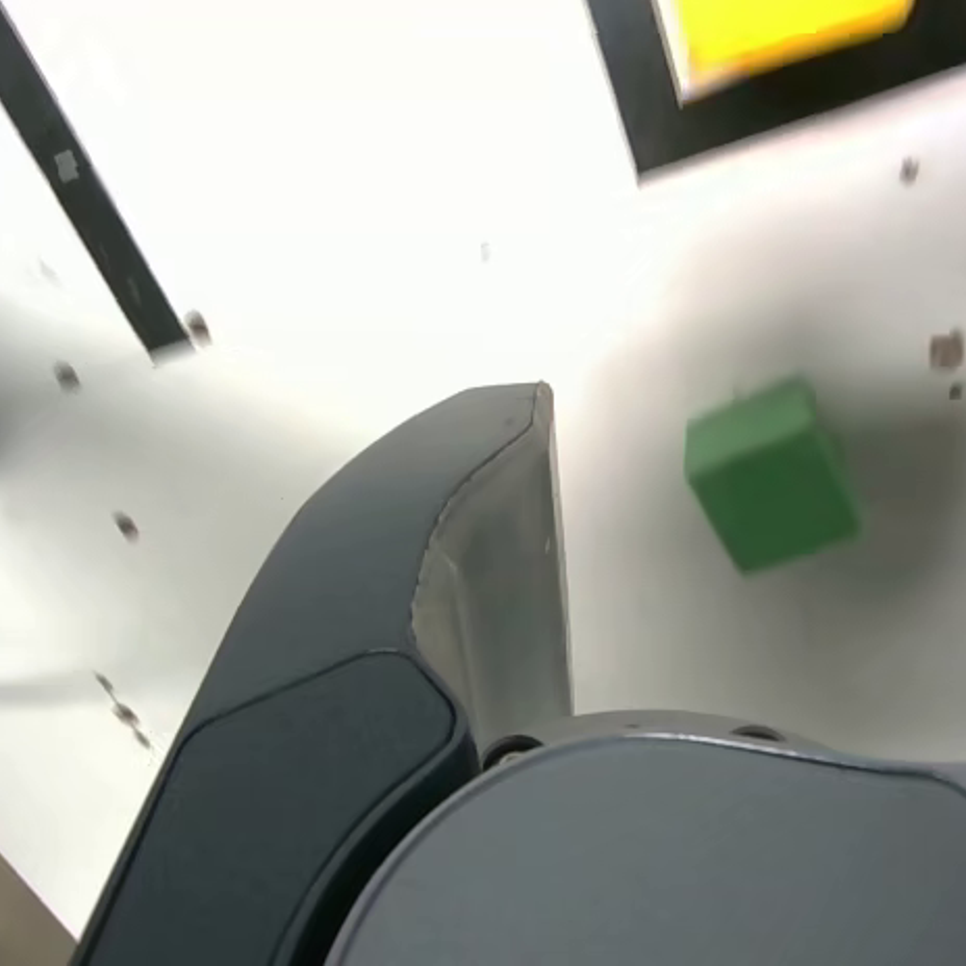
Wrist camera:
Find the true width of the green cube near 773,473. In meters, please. 0.041
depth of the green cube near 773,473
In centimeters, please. 23.4
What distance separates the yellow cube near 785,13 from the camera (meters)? 0.200
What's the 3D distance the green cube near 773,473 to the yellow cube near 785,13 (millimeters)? 120
